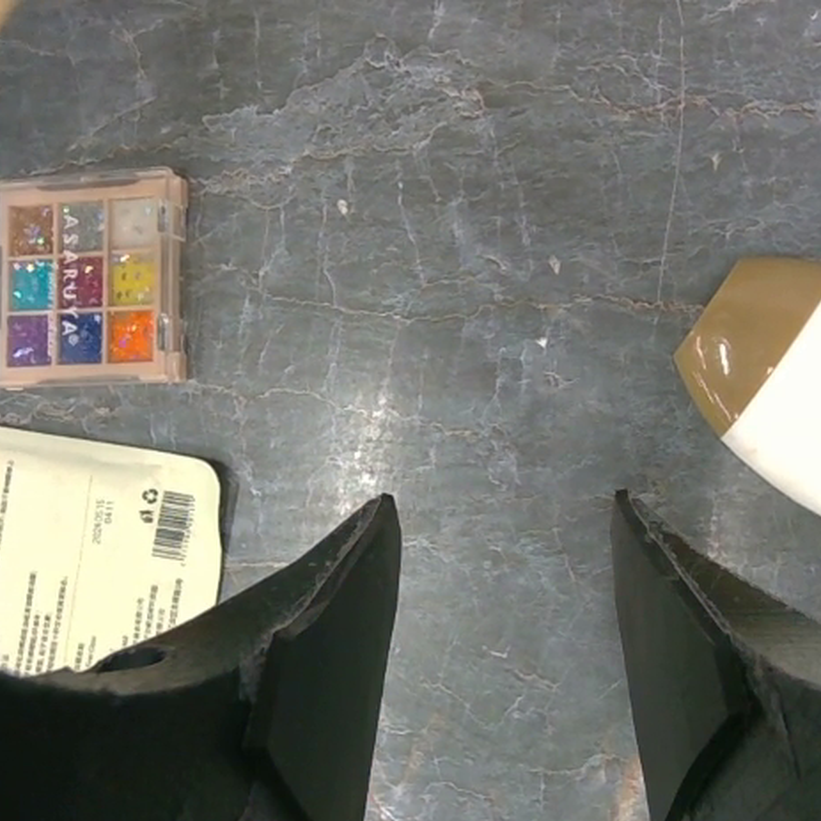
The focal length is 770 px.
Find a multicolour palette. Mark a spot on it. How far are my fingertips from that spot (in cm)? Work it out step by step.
Where the fingertips would meet: pixel (504, 514), depth ≈ 15.0 cm
Multicolour palette: pixel (86, 234), depth ≈ 25.9 cm
Forward = object depth - fingertip depth = 25.9 - 15.0 = 10.9 cm
Right of the fingertips ≈ -14.4 cm
Down from the fingertips ≈ -8.3 cm
Distance = sqrt(forward^2 + right^2 + down^2) = sqrt(10.9^2 + (-14.4)^2 + (-8.3)^2) = 19.9 cm
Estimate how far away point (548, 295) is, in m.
0.239
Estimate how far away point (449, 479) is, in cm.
24.2
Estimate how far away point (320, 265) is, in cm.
25.1
